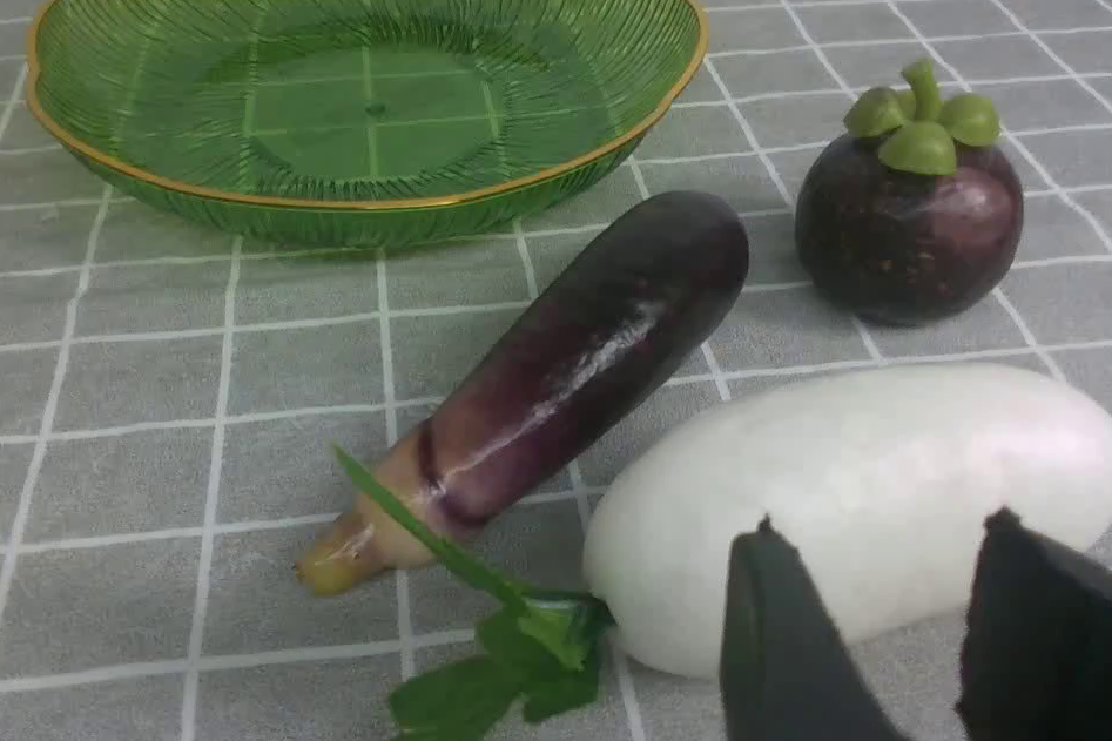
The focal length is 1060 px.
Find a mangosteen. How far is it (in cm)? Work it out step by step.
Position in the image: (910, 213)
Edges: (851, 312), (985, 97)
Span in pixels = sqrt((985 - 851)^2 + (312 - 97)^2) = 253 px
True span: about 7.1 cm
Distance = focal length * true span / span in pixels = 1060 * 7.1 / 253 = 29.7 cm
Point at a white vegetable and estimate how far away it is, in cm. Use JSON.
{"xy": [869, 475], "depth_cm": 21.6}
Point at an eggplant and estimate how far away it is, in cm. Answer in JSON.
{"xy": [575, 370], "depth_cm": 27.2}
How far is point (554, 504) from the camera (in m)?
0.279
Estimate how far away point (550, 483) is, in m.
0.284
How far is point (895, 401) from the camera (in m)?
0.228
